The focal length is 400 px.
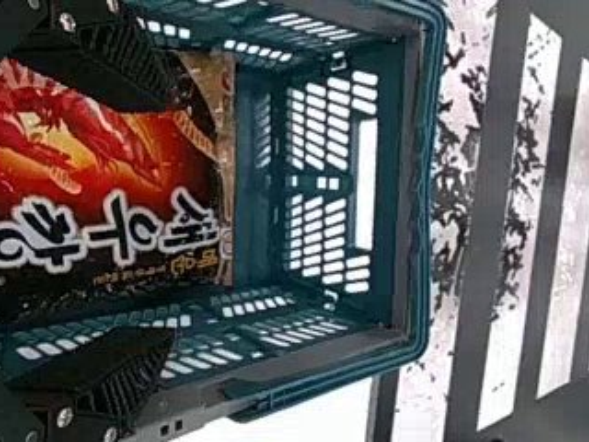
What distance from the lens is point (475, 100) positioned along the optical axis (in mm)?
1776

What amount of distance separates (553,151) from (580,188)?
536 millimetres

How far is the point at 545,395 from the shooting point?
261.4cm

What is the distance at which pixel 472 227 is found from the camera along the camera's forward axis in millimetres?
1868

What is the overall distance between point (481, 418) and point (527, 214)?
1168mm

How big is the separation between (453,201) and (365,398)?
1482 millimetres

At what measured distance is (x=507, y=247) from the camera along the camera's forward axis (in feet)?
6.831

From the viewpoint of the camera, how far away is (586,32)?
7.776 feet

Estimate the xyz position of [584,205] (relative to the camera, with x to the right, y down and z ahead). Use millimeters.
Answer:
(2024, -109, 2640)

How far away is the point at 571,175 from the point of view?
246.8 centimetres

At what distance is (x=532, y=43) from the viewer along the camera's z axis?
2.009 metres

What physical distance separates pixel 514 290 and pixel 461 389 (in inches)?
25.53

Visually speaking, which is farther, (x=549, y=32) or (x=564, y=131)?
(x=564, y=131)

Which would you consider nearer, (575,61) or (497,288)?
(497,288)

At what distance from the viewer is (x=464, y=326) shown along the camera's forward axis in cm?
192.8

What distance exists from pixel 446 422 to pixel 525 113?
165.6 centimetres

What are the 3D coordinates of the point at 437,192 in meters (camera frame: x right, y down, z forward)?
(0.616, -0.123, 1.684)

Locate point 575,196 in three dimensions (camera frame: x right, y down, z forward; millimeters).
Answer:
(1883, -167, 2541)

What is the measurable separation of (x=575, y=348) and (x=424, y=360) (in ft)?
6.198

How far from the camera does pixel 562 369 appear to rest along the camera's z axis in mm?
2740
